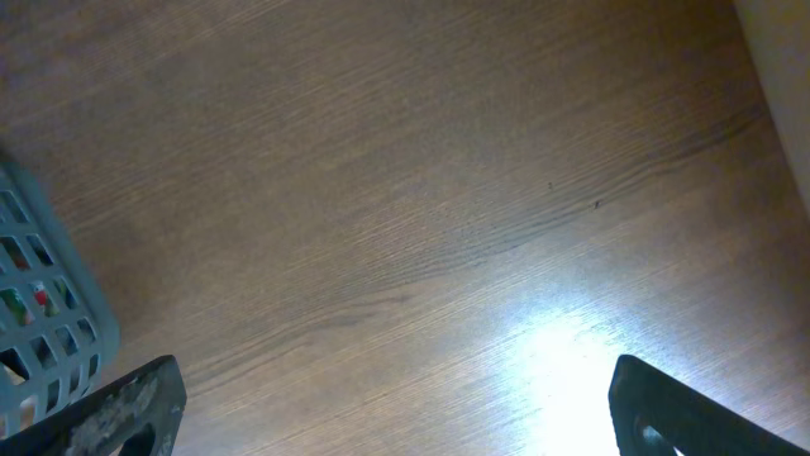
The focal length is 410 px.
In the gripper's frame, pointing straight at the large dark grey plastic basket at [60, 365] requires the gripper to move down.
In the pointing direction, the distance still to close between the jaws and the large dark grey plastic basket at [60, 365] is 5.3 inches.
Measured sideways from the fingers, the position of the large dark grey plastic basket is 9.0 inches to the left.
